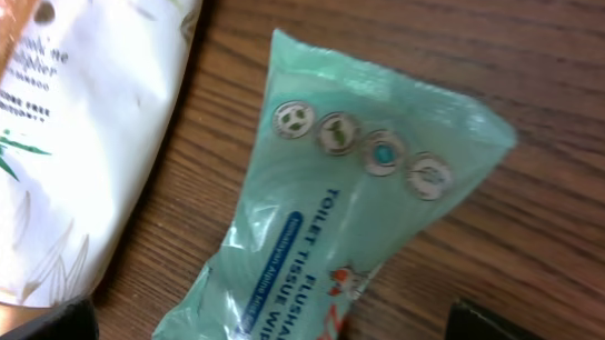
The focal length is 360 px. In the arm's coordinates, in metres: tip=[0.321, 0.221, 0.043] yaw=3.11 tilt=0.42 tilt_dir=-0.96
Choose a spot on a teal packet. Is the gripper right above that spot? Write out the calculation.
Teal packet: pixel (379, 146)
Spot straight below the gripper: (283, 291)
Offset right in the image ≈ 0.028 m
Offset up in the image ≈ 0.045 m
Image right, in the arm's axes = (cos(yaw), sin(yaw)) = (cos(3.11), sin(3.11)) = (-1.000, 0.032)
Image up, in the arm's axes = (-sin(yaw), cos(yaw)) = (-0.032, -1.000)
Move = offset right × image right + offset up × image up = 0.028 × (-1.000, 0.032) + 0.045 × (-0.032, -1.000) = (-0.029, -0.044) m
Target = tip + move = (0.321, 0.221) + (-0.029, -0.044) = (0.292, 0.177) m
Length of the move = √((-0.029)² + (-0.044)²) = 0.053 m
Lined up (within 0.02 m)? 0.053 ≥ 0.02, so no
